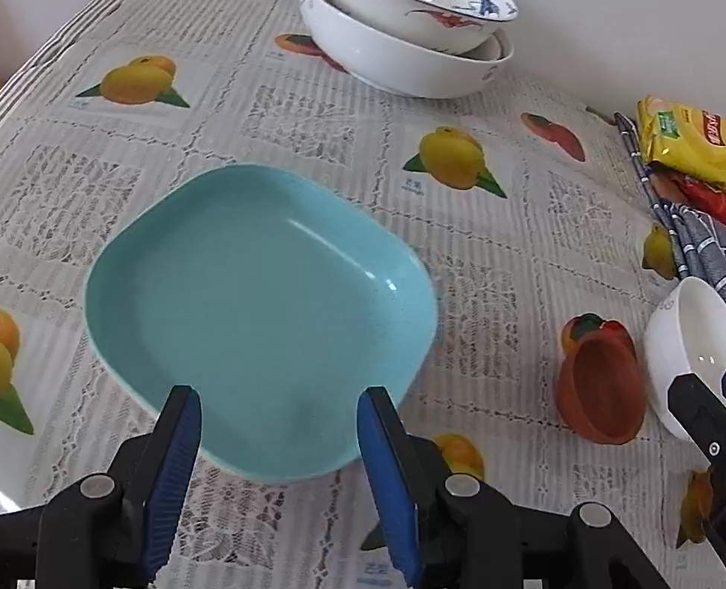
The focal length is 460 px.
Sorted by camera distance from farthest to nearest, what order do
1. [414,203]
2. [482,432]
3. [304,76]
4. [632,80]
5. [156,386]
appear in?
1. [632,80]
2. [304,76]
3. [414,203]
4. [482,432]
5. [156,386]

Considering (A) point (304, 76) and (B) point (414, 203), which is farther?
(A) point (304, 76)

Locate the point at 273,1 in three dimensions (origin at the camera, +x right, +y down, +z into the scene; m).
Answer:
(-0.081, -0.311, 0.410)

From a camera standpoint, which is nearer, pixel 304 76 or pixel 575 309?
pixel 575 309

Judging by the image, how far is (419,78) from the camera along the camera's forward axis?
0.326 meters

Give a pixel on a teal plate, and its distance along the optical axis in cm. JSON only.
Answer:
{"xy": [259, 316], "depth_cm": 22.1}

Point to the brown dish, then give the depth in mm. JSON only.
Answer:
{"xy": [602, 387], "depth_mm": 265}

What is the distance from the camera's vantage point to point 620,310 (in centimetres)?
32.9

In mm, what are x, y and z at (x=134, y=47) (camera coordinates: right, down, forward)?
(-182, -209, 310)

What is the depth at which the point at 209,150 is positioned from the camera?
0.275 metres

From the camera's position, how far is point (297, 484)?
19.6cm

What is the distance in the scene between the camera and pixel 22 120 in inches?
9.54

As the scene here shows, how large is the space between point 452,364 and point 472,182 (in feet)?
0.497

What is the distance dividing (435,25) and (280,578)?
1.176 ft

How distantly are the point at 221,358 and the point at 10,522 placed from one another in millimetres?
147

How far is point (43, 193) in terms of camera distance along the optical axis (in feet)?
0.728

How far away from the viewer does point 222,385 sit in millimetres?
198

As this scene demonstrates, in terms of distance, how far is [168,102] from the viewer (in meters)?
0.288

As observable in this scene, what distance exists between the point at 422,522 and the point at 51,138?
310mm
